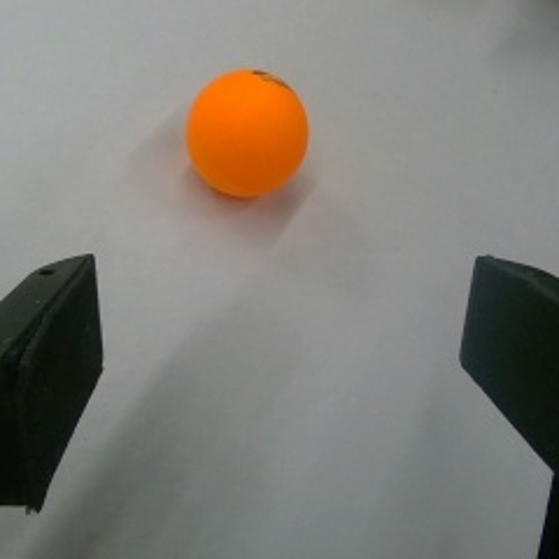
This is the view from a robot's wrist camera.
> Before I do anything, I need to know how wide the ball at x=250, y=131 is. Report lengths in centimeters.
3.8
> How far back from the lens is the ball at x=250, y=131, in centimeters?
15.0
